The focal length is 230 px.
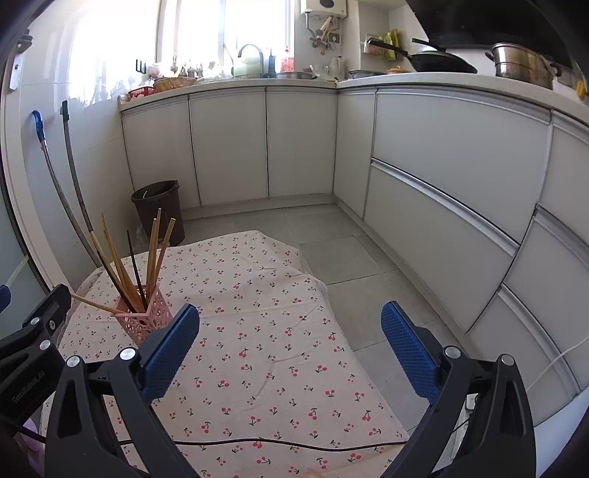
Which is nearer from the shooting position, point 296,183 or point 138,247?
point 138,247

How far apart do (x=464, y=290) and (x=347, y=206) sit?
2.905ft

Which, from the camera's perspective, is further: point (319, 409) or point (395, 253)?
point (395, 253)

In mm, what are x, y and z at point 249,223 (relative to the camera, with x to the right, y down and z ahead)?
(-231, -108, 1260)

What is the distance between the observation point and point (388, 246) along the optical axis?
0.96 metres

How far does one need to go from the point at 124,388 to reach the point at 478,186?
2.246 feet

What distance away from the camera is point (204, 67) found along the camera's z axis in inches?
48.57

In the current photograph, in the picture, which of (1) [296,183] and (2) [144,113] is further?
(1) [296,183]

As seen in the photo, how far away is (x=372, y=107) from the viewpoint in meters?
0.81

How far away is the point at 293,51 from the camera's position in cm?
126.8

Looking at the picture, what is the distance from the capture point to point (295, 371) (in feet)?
1.01

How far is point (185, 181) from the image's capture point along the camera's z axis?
3.751 feet

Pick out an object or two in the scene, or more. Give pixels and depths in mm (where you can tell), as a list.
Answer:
- holder [145, 314]: 269 mm
- black cable [257, 439]
- cloth [280, 331]: 375 mm

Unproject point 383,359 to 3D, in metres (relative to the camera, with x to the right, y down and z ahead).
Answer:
(0.275, 0.343, 0.564)

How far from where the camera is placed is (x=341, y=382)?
0.945 ft

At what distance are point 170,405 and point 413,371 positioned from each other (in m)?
0.34

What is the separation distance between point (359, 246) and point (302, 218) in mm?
389

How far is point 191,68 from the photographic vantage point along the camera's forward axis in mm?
1212
